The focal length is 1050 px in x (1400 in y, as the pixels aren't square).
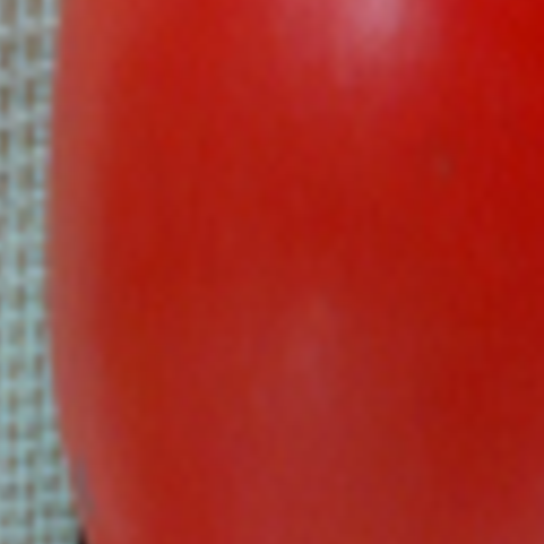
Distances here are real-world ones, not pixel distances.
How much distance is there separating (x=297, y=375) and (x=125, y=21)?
1.7cm

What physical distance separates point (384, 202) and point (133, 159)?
1.4cm

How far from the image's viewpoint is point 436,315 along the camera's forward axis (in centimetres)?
5.3

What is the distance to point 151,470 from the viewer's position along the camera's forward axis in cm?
6.1

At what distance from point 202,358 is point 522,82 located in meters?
0.019

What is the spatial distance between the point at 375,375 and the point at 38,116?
4.6cm

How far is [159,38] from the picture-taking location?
0.054 m

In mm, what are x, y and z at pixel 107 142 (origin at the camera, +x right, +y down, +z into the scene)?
(-9, -5, 58)

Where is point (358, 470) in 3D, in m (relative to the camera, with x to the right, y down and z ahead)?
(0.005, 0.008, 0.056)

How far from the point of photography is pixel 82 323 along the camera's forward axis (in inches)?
2.44

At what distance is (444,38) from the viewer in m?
0.048

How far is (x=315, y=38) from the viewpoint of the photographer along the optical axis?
0.162 feet

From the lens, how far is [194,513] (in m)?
0.060

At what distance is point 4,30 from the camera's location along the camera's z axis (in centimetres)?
8.7

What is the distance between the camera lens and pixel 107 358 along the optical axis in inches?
2.38

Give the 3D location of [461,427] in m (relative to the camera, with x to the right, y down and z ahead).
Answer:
(0.010, 0.006, 0.056)
